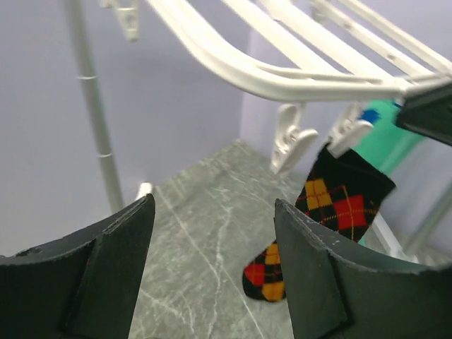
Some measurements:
### For a loop over y counting up from 0 in top-left-origin pixel coordinates, which is reached first, the clip or the sock at pixel (340, 205)?
the clip

### With the camera's leftward direction counted as positive, is the sideways correction the gripper needs to line up with the sock at pixel (340, 205) negative or positive?
negative

### Rejecting the object shown higher in the frame, which of the clip or the sock at pixel (340, 205) would be chosen?
the sock

